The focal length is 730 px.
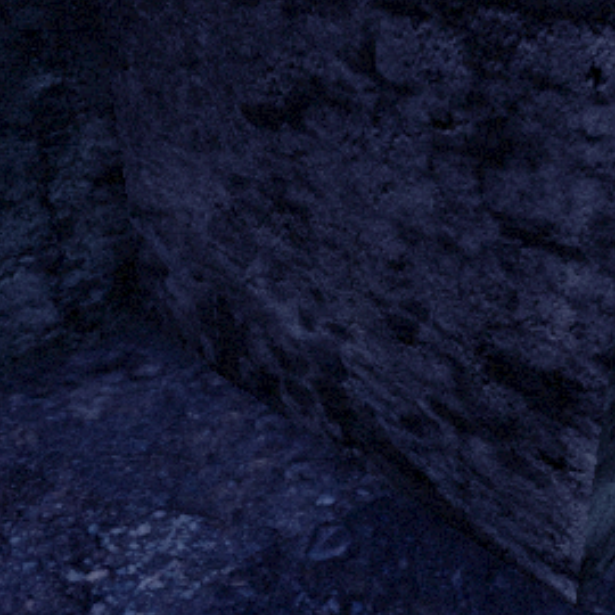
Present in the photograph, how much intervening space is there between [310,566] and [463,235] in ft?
3.72

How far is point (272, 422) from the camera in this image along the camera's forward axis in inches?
119

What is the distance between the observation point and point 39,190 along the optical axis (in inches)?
128

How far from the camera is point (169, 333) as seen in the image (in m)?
3.64

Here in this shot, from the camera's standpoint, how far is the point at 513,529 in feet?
7.31

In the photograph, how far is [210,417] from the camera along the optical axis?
3066 mm

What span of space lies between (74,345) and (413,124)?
2262 mm

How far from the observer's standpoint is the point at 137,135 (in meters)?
3.25

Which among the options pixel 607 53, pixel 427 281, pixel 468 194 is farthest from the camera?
pixel 427 281

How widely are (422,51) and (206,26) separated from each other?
40.5 inches

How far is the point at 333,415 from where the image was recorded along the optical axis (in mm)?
2769

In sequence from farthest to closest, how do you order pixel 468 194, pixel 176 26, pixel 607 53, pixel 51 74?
1. pixel 51 74
2. pixel 176 26
3. pixel 468 194
4. pixel 607 53

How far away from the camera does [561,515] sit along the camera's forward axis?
81.2 inches

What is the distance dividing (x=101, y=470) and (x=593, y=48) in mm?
2195

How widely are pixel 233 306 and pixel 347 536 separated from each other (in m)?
1.09

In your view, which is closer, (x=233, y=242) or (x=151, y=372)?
(x=233, y=242)

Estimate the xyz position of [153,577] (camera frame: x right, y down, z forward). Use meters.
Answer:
(-0.47, 0.82, 2.31)

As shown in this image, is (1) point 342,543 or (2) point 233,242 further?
(2) point 233,242

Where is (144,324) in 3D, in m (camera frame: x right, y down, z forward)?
(-0.85, 0.08, 3.83)

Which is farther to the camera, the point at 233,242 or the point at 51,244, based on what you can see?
the point at 51,244

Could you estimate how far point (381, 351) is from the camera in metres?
2.43

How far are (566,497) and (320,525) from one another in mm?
835

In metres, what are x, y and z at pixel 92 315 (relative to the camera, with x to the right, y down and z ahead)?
(-1.06, 0.03, 3.62)
